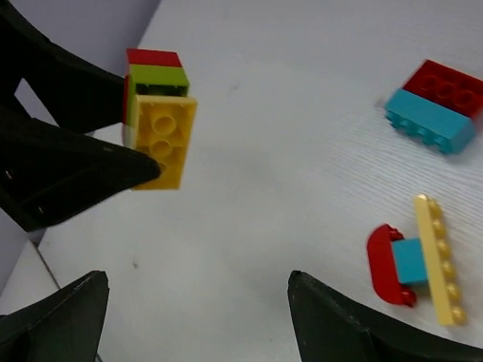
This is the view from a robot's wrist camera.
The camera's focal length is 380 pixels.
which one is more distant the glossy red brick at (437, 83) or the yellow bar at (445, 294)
the glossy red brick
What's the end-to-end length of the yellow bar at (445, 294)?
94 millimetres
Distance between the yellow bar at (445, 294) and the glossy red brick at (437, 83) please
170 millimetres
